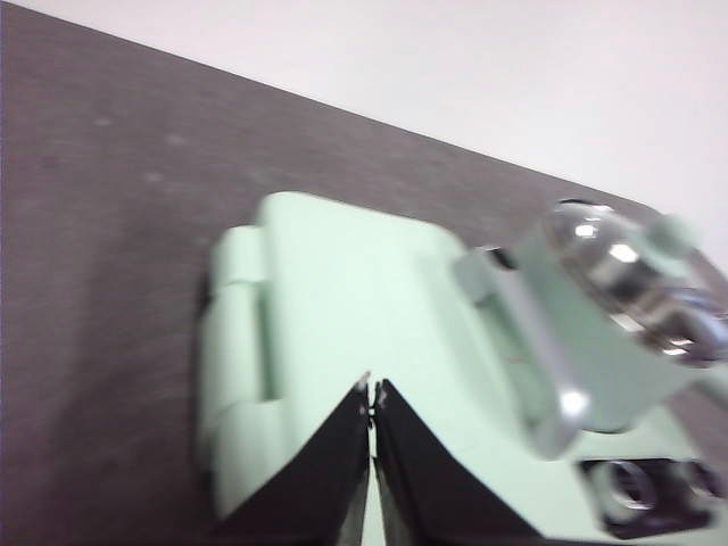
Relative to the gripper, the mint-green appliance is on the right.
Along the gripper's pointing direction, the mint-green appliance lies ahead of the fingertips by 178 millimeters.
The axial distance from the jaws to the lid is 228 millimeters.
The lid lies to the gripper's right.
